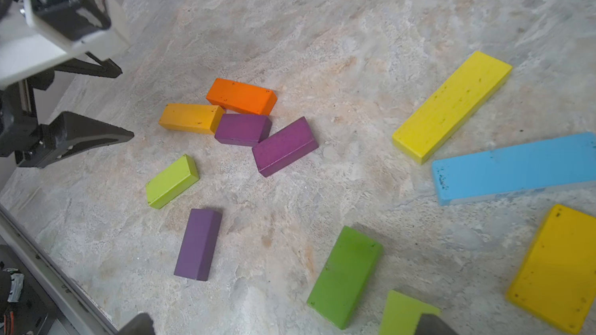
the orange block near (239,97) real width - 3 centimeters.
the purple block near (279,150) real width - 3 centimeters.
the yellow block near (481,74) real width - 3 centimeters.
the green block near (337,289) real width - 3 centimeters.
